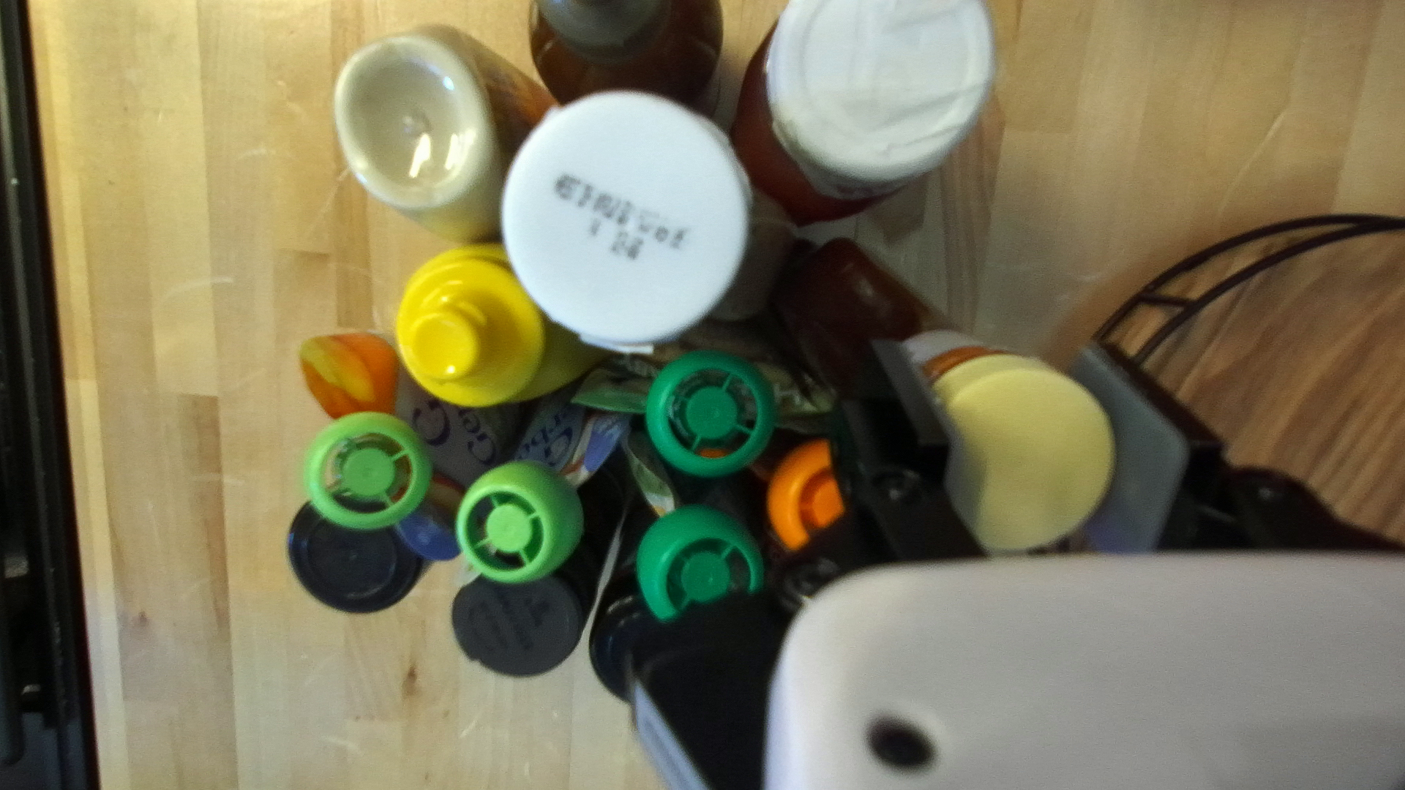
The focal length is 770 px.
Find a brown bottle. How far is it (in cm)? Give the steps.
Position in the image: (846, 306)
Edge pixels: (796, 344), (896, 278)
Apparent span = √((896 − 796)² + (344 − 278)²) = 120 px
Real span ≈ 3.4 cm
Depth = focal length × real span ÷ apparent span = 770 × 3.4 ÷ 120 = 21.8 cm
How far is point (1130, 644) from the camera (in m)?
0.079
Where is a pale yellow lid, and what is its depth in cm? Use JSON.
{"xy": [1032, 459], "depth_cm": 14.0}
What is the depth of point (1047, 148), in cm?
32.0
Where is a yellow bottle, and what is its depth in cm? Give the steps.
Position in the image: (490, 355)
Edge pixels: (417, 270), (539, 395)
Apparent span = √((539 − 417)² + (395 − 270)²) = 175 px
Real span ≈ 4.7 cm
Depth = focal length × real span ÷ apparent span = 770 × 4.7 ÷ 175 = 20.7 cm
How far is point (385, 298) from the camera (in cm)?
34.2
